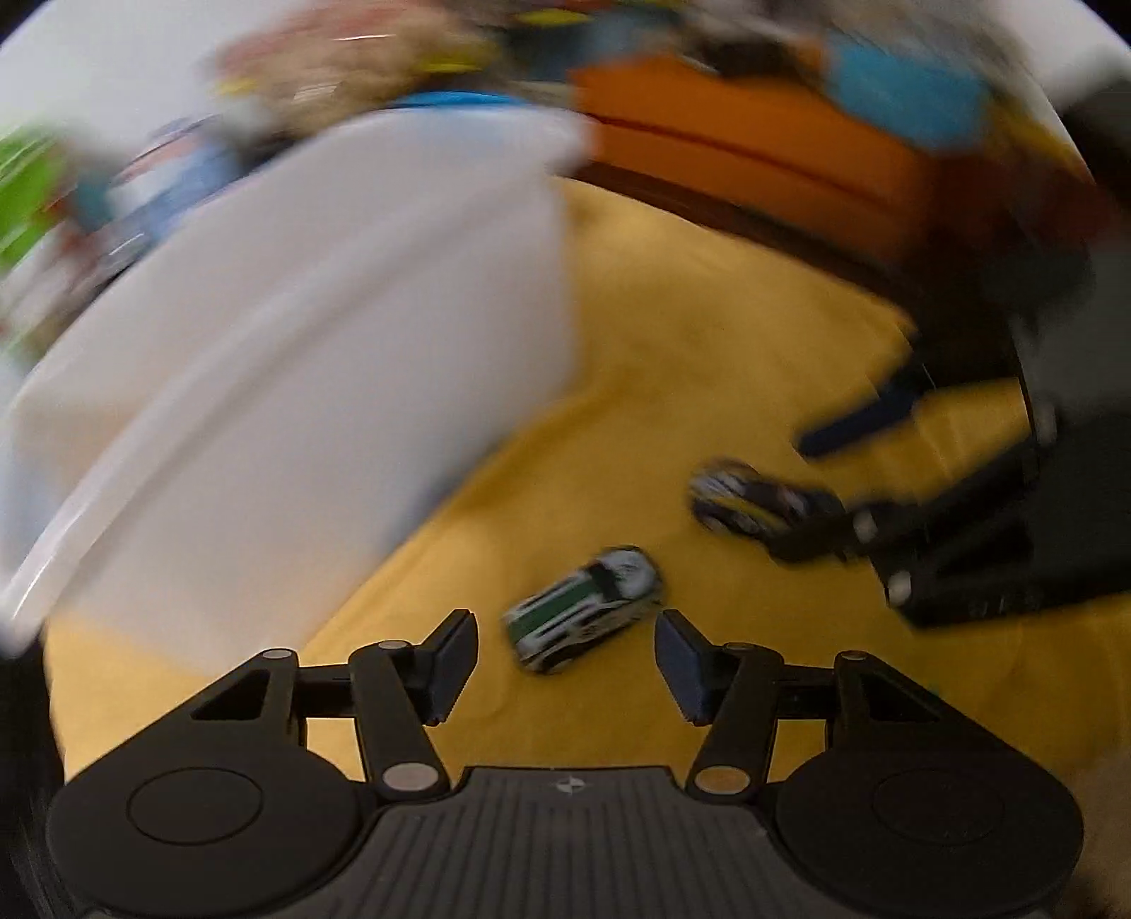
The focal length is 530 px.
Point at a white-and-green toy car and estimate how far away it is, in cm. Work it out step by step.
Pixel: (586, 607)
Opposite edges: (514, 650), (655, 564)
Apparent span = √((655 − 514)² + (650 − 564)²) = 165 px
True span ≈ 6.0 cm
Depth = focal length × true span ÷ apparent span = 530 × 6.0 ÷ 165 = 19.3 cm
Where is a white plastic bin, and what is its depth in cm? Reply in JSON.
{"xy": [282, 389], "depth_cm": 13.1}
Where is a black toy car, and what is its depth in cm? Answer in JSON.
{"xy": [764, 502], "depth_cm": 19.4}
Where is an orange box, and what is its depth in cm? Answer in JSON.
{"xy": [743, 142], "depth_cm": 32.0}
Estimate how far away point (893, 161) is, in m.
0.240
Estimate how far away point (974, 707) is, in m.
0.146
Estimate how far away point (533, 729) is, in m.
0.178
